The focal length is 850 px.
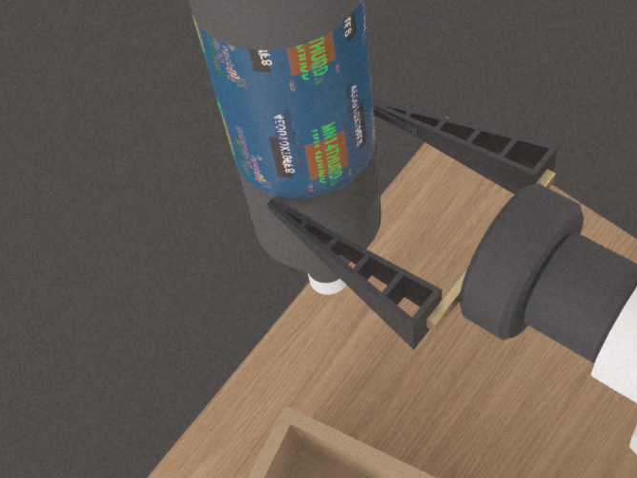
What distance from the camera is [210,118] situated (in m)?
1.960

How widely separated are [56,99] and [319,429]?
5.168 ft

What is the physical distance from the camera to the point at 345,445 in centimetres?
62.8

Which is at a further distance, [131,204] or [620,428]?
[131,204]

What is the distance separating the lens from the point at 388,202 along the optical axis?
82.7 centimetres

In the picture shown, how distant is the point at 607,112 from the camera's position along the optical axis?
188.9 cm

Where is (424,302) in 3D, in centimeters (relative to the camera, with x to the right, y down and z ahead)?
(5.7, 3.4, 45.6)

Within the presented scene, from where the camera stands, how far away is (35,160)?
6.410 ft

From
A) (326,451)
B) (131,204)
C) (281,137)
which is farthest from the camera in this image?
(131,204)

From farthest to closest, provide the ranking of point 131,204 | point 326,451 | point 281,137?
point 131,204, point 326,451, point 281,137

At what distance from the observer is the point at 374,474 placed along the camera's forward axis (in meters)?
0.690

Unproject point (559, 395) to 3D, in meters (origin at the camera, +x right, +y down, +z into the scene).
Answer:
(0.214, 0.139, 0.746)

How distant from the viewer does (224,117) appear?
47.7cm

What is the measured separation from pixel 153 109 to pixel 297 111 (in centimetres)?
160.0

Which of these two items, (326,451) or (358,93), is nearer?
(358,93)

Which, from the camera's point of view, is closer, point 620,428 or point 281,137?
point 281,137

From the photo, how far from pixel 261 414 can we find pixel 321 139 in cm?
36.9

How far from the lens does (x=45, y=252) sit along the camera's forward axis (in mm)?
1869

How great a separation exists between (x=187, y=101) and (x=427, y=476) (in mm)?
1499

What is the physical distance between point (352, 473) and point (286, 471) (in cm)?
6.1

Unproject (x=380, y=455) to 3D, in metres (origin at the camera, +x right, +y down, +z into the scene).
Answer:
(0.046, 0.159, 0.623)

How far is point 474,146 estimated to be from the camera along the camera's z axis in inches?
19.55

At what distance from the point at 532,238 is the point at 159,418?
1.413 metres
